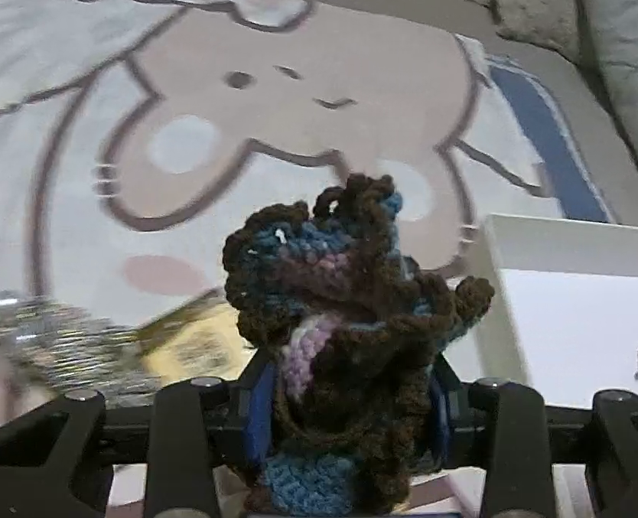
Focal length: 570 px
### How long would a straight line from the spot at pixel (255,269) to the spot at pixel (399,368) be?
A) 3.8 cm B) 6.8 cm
A)

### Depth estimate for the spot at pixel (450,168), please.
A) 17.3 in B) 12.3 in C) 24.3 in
A)

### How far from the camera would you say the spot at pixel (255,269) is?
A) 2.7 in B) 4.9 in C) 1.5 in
B)

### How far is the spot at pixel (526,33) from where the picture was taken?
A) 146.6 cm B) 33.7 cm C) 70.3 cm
C)

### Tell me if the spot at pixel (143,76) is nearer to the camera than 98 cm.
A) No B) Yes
B)

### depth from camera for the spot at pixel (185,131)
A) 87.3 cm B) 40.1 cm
B)

